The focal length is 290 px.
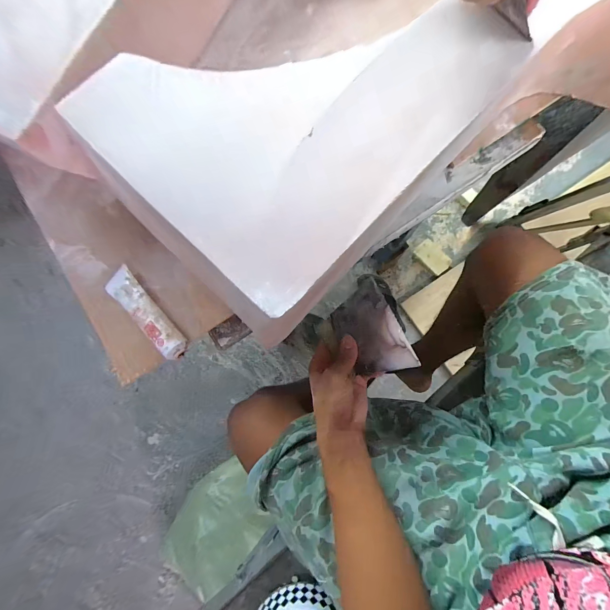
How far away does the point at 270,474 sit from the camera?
1.278ft

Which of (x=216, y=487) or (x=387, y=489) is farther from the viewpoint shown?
(x=216, y=487)

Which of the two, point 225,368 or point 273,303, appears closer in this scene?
point 273,303

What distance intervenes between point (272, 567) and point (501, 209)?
53.24 inches

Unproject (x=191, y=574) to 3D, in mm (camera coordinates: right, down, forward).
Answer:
(-354, 840, 907)

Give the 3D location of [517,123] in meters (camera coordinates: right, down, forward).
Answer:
(0.331, -0.282, 0.453)

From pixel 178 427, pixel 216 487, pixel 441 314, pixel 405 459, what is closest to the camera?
pixel 405 459

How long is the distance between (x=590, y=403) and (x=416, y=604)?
28.5 centimetres

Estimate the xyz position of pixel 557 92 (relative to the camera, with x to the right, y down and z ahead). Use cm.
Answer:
(38.7, -32.6, 44.6)

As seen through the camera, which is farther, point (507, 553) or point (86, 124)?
point (86, 124)

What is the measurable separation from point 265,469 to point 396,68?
20.20 inches

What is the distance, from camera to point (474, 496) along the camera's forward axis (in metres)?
0.337

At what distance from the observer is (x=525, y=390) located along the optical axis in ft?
1.214

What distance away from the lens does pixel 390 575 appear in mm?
292

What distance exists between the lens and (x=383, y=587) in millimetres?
286

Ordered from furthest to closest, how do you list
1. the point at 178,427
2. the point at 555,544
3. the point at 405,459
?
the point at 178,427 > the point at 405,459 > the point at 555,544

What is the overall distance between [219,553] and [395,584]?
34.68 inches

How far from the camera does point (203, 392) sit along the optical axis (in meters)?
1.172

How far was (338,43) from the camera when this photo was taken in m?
0.494

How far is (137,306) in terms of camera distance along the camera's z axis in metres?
0.402

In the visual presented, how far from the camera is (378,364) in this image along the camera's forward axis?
1.181ft

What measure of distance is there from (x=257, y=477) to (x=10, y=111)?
1.748 feet

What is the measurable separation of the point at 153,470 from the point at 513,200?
181.5 centimetres
